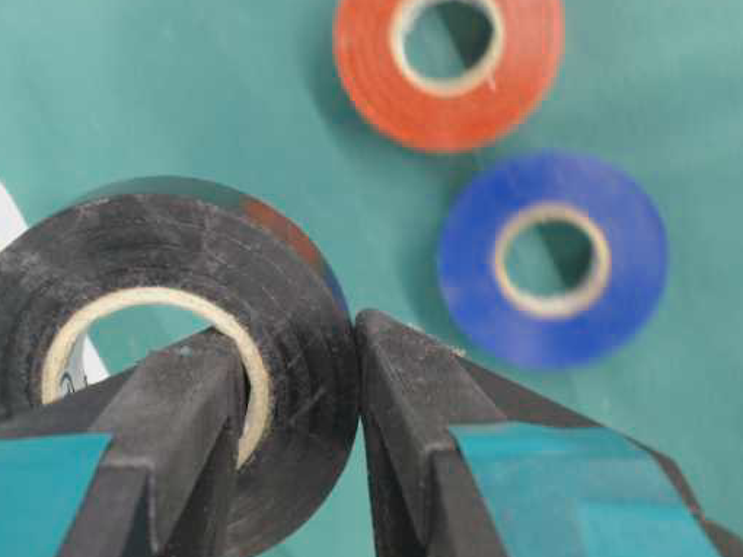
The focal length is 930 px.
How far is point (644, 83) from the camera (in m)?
0.317
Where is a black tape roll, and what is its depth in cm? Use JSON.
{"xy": [197, 241], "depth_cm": 13.6}
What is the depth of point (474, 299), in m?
0.319
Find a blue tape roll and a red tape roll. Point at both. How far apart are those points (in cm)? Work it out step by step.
Blue tape roll: at (531, 331), depth ≈ 31.7 cm
Red tape roll: at (456, 114), depth ≈ 31.1 cm
Difference across the image ≈ 7.8 cm
Depth difference = 31.7 − 31.1 = 0.6 cm
Straight-line distance = √(difference across the image² + depth difference²) = √(7.8² + 0.6²) = 7.8 cm
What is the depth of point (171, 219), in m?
0.135
